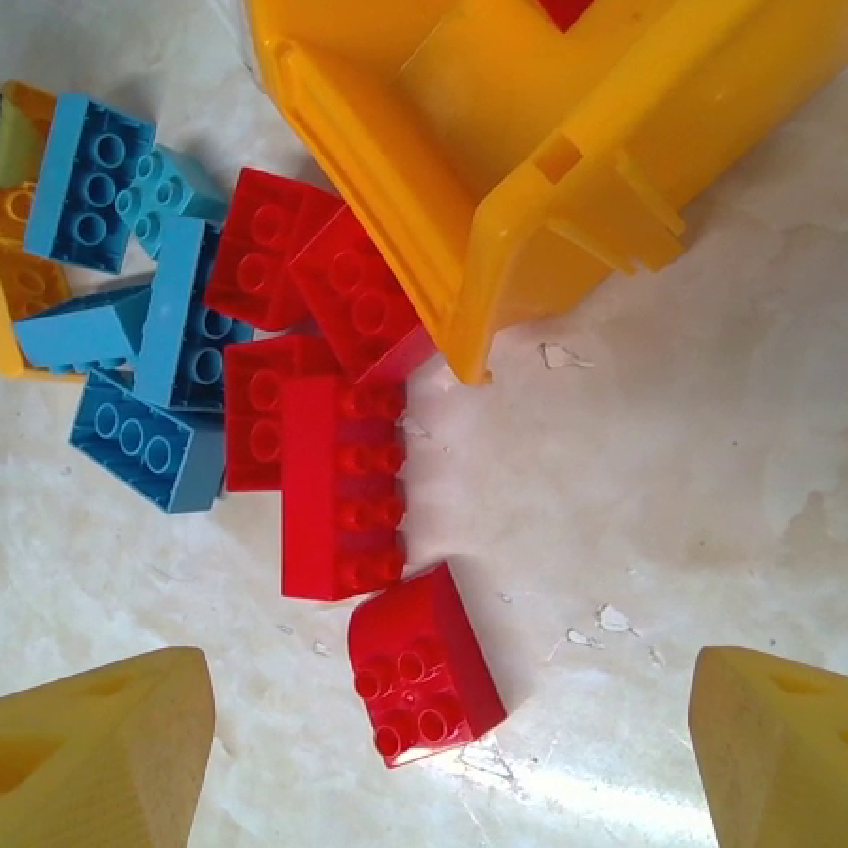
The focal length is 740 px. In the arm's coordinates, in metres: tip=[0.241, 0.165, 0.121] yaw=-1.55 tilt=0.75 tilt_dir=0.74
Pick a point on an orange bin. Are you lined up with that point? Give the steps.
Orange bin: at (466, 114)
Going straight down, the gripper lands at: (680, 575)
Gap right in the image ≈ -0.057 m
Gap up in the image ≈ 0.134 m
Image right, in the arm's axes = (cos(yaw), sin(yaw)) = (cos(-1.55), sin(-1.55)) = (0.021, -1.000)
Image up, in the arm's axes = (-sin(yaw), cos(yaw)) = (1.000, 0.021)
Move = gap right × image right + gap up × image up = -0.057 × (0.021, -1.000) + 0.134 × (1.000, 0.021) = (0.133, 0.060) m
Target = tip + move = (0.241, 0.165) + (0.133, 0.060) = (0.374, 0.225) m
Length of the move = √(0.133² + 0.060²) = 0.146 m
Lined up (within 0.02 m)? 0.146 ≥ 0.02, so no
